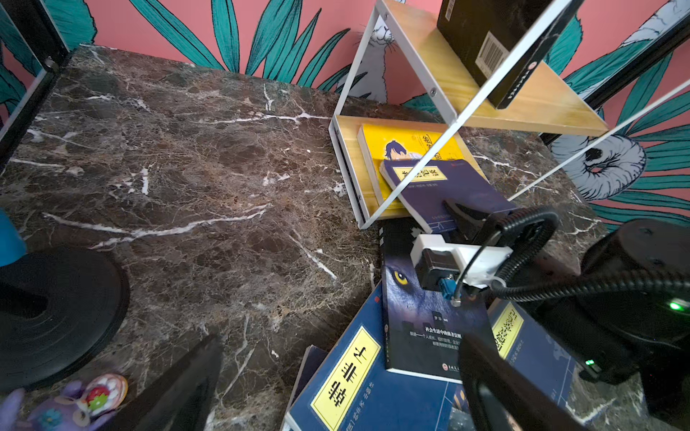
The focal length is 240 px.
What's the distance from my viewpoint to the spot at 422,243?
0.245 metres
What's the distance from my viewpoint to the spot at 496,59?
0.221 metres
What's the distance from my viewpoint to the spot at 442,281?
0.237 metres
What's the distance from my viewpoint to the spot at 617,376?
0.191 metres
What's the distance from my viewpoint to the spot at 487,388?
0.078 metres
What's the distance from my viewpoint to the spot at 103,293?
0.229 metres
